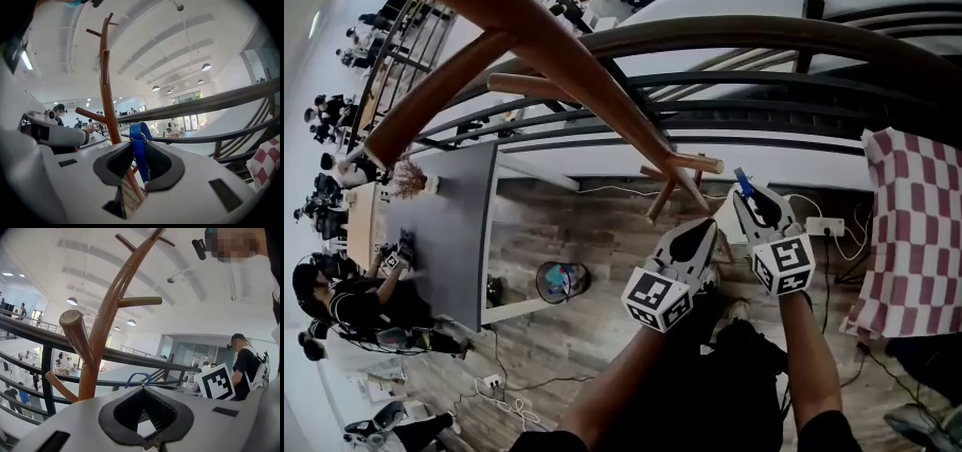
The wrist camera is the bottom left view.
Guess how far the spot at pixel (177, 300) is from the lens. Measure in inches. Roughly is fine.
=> about 124 in
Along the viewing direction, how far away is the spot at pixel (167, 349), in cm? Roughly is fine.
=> about 461 cm
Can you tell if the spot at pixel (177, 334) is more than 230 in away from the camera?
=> nope
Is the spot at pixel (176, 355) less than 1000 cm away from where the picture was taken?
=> yep
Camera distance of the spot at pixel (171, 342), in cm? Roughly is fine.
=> about 463 cm
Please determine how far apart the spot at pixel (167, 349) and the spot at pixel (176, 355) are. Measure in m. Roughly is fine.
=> about 0.74 m
